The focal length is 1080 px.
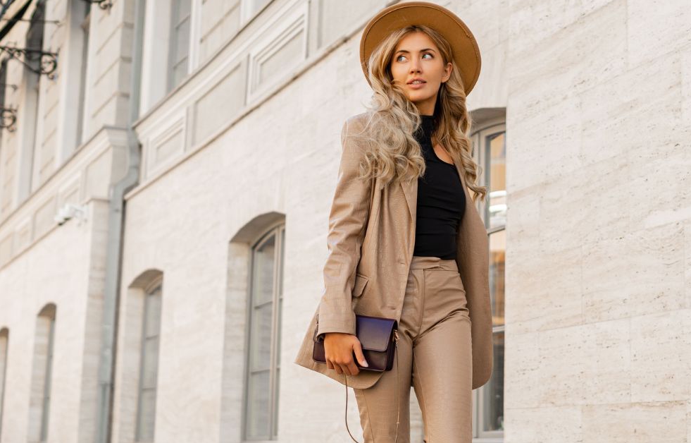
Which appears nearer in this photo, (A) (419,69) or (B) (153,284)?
(A) (419,69)

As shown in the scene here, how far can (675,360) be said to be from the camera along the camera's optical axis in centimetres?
433

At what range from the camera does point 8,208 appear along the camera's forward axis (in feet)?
71.3

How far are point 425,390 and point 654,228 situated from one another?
1503 mm

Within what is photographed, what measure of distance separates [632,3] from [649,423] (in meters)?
1.81

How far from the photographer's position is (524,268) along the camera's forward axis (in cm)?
520

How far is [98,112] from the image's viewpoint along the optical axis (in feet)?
48.0

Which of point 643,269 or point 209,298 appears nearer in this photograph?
point 643,269

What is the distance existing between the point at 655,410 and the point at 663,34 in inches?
61.6

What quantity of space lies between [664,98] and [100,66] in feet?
37.1

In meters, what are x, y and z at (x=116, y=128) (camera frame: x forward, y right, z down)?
(13.63, -2.88, -1.17)

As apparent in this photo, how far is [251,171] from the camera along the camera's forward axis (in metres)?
9.86

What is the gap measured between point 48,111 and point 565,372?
15.1 m

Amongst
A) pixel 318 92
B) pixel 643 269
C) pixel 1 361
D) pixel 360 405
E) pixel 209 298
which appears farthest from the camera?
pixel 1 361

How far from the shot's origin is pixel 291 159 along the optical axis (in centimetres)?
897

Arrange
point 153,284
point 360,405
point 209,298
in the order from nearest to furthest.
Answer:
point 360,405 < point 209,298 < point 153,284

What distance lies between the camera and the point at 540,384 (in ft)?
16.4

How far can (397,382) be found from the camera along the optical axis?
11.6ft

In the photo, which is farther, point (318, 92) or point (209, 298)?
point (209, 298)

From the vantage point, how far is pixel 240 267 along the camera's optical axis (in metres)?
10.2

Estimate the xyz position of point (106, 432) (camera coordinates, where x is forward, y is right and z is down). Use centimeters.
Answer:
(1295, -288, 254)

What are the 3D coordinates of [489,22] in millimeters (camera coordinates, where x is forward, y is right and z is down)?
(6454, 849, -1176)

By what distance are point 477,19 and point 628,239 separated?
235cm
